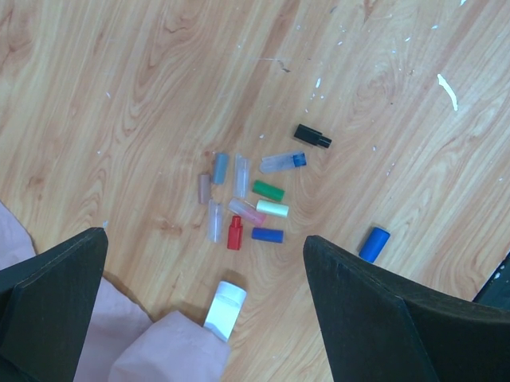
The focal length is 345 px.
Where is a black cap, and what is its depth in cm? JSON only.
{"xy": [313, 135], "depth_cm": 31.6}
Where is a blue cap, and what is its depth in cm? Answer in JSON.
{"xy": [374, 244], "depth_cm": 31.0}
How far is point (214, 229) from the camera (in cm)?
35.7
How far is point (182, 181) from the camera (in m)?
0.37
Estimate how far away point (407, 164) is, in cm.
30.5
